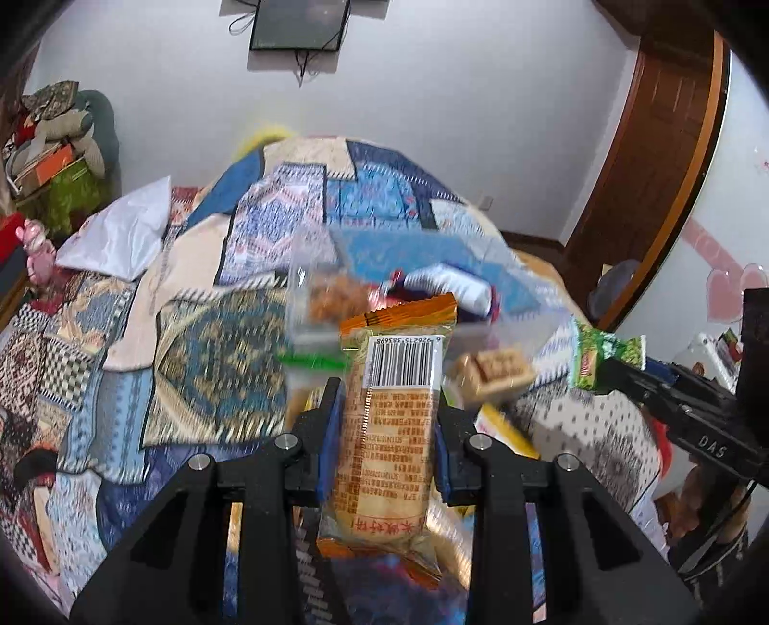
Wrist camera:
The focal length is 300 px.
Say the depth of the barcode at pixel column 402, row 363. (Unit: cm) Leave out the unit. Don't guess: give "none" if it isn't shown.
10.1
